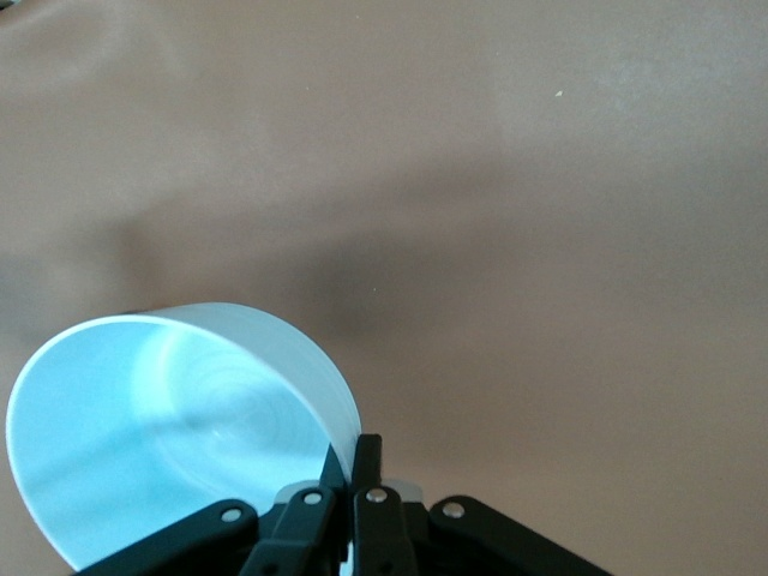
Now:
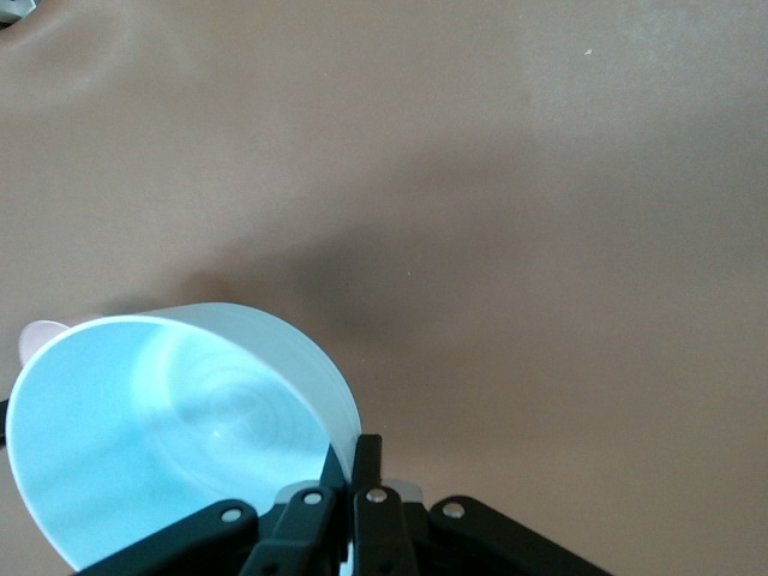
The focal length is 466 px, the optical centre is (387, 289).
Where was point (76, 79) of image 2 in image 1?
[63, 68]
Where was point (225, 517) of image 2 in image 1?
on the gripper
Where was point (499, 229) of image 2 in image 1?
[464, 255]
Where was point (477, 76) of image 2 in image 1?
[452, 105]
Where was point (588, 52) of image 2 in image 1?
[559, 93]
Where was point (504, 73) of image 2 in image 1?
[478, 105]
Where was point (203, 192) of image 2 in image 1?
[181, 191]
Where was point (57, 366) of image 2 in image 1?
moved
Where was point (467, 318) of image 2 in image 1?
[428, 338]
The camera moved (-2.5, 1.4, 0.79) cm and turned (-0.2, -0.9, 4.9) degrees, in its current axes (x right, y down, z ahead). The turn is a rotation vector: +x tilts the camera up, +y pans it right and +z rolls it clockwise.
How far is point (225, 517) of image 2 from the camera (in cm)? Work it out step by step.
Match in image 1: it moves with the camera, so can't triangulate
Depth by eye: about 10.7 cm
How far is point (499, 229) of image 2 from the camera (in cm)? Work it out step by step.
Match in image 1: (464, 255)
Lens distortion: small
Corrected for the turn = (464, 255) rotated by (0.2, 0.9, -4.9) degrees = (468, 246)
Parallax in x = 468 - 499 = -31 px
Pixels from centre = 468 - 387 = 81 px
Depth = (focal length * move right - pixels from centre * move ahead) / parallax = (466 * (-2.5) - 81 * 0.79) / (-31) = (-1165 - 63.99) / (-31) = -1228.99 / (-31) = 39.6 cm
